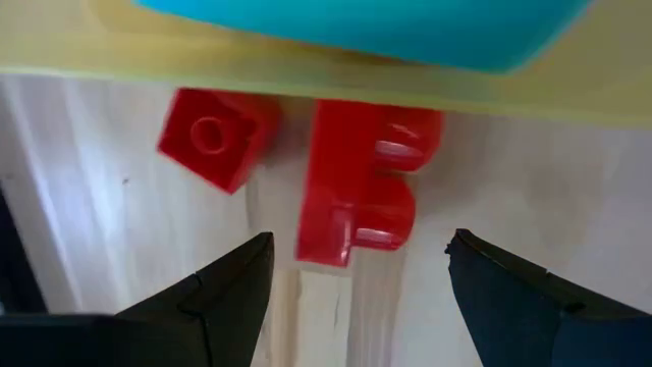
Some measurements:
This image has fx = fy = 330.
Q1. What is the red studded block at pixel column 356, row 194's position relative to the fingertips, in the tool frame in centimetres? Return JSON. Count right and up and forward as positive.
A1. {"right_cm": -0.2, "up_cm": 1.9, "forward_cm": -0.3}

